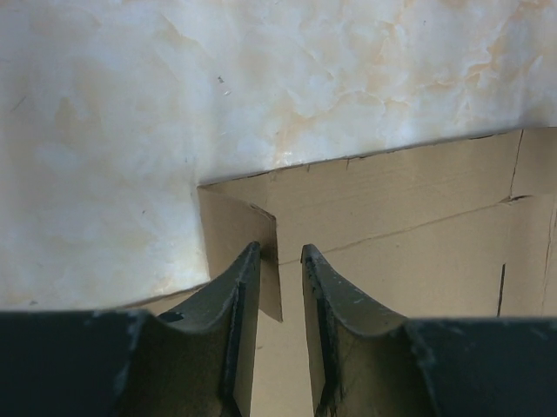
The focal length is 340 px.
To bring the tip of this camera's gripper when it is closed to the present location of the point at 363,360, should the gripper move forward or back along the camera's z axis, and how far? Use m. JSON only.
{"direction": "back", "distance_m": 0.102}

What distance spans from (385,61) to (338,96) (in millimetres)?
39

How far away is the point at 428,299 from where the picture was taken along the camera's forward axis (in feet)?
0.902

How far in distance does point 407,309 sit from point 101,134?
24.3cm

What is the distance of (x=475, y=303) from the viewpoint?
0.988 feet

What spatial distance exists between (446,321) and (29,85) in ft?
0.586

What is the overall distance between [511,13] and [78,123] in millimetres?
286

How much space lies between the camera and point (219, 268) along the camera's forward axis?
0.608ft

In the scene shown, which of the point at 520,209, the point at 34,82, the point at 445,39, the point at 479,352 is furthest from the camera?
the point at 520,209

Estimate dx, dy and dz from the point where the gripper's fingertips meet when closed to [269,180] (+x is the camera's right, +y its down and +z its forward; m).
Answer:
(-0.009, -0.036, 0.047)

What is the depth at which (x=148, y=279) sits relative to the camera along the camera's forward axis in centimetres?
18.4

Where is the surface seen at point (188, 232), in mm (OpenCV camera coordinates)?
(-52, 13, 186)

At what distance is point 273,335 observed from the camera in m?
0.224

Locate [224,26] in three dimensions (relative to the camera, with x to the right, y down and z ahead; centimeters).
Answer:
(-2.9, -9.1, 16.8)

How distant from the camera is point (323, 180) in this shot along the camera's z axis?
210 mm

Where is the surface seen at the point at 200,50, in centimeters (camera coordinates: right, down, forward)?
(-4.1, -7.8, 16.6)

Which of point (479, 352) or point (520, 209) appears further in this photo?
point (520, 209)

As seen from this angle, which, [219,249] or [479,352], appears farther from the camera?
[219,249]

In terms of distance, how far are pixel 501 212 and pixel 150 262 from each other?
0.278 meters

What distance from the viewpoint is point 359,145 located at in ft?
0.706

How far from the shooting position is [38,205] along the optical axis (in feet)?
0.512

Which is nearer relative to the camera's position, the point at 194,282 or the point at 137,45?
the point at 137,45

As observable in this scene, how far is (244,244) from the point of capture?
0.521 ft

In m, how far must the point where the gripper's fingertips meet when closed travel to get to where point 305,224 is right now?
0.066

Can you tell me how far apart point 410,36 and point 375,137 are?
0.214 feet

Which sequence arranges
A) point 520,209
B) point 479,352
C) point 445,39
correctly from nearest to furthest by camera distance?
1. point 479,352
2. point 445,39
3. point 520,209

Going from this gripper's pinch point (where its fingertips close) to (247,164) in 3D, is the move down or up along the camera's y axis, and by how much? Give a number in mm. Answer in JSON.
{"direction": "up", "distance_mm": 44}
